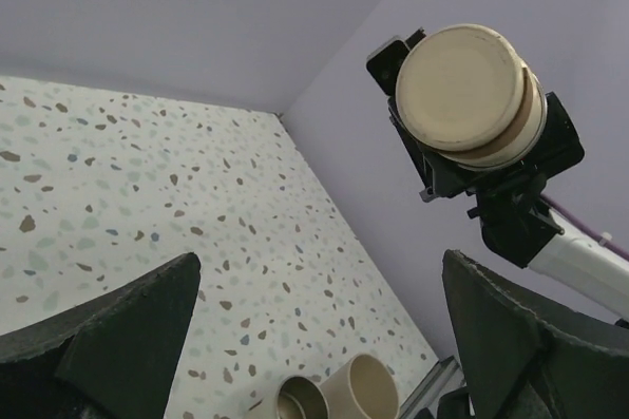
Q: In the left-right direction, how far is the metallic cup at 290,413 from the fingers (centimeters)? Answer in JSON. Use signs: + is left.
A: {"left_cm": 5.8}
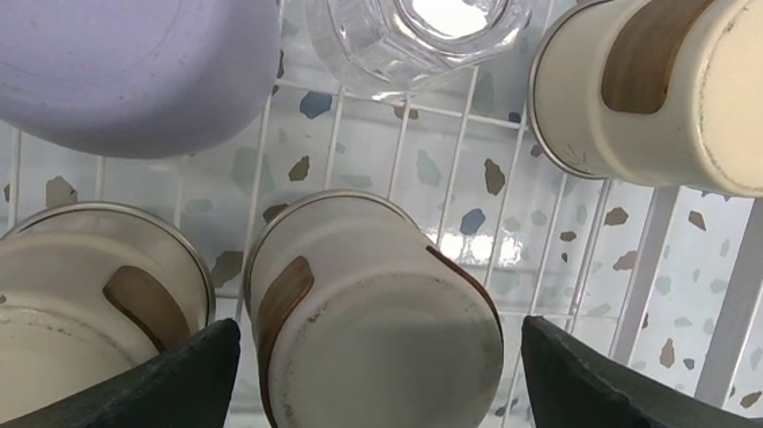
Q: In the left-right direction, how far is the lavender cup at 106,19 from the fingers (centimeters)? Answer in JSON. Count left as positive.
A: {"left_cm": 4.0}
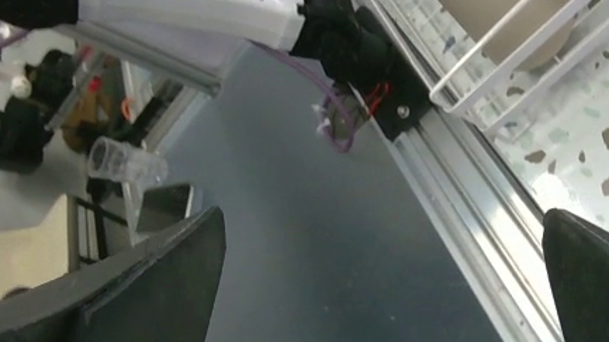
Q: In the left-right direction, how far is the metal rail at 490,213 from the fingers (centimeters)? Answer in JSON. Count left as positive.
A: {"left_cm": -9.7}
